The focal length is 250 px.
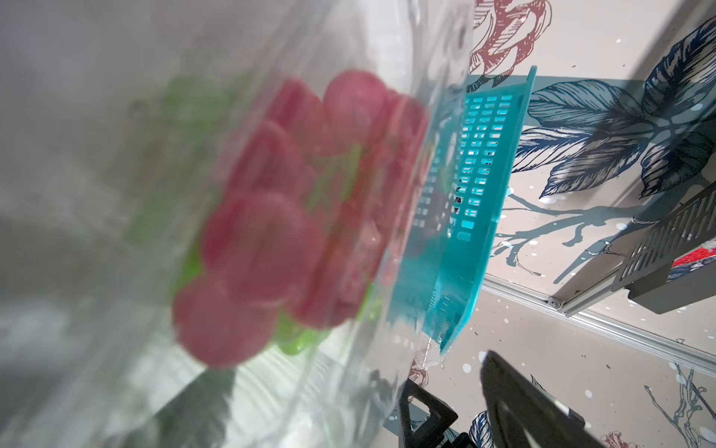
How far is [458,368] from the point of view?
0.749 m

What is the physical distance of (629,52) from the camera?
313 mm

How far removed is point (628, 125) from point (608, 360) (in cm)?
66.0

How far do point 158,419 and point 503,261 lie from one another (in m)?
0.867

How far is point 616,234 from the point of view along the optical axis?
0.523 metres

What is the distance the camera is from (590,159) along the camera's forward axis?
1.420ft

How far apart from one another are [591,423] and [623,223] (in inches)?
19.38

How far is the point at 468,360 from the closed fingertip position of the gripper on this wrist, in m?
0.819

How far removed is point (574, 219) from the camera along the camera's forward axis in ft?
1.779

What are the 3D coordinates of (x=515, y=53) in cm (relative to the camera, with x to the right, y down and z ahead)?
(22.9, -22.3, 36.2)

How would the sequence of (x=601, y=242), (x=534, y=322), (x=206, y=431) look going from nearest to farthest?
(x=206, y=431)
(x=601, y=242)
(x=534, y=322)

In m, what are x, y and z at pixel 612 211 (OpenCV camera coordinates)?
(0.499, -0.013, 0.489)

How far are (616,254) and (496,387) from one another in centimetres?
71.7

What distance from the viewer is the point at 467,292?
0.574 feet

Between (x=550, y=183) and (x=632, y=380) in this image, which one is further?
(x=632, y=380)

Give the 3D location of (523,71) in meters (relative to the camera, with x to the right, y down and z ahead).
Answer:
(0.250, -0.206, 0.375)

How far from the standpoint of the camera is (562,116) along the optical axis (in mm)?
402

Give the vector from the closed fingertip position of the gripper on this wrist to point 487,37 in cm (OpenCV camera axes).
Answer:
(18.8, -29.3, 26.5)

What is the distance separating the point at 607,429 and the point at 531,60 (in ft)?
2.705

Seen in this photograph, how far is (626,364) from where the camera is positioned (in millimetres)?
683

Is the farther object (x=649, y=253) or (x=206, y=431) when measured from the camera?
(x=649, y=253)

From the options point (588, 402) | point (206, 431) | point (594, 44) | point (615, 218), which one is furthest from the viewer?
point (588, 402)

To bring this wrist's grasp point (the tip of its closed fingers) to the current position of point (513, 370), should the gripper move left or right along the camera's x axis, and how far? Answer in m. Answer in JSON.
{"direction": "right", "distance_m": 0.051}

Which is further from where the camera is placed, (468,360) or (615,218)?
(468,360)

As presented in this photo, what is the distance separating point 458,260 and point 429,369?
2.350 ft

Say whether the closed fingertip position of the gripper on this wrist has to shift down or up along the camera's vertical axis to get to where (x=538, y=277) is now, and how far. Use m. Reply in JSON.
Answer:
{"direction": "down", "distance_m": 0.115}

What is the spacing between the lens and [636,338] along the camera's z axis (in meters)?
0.701
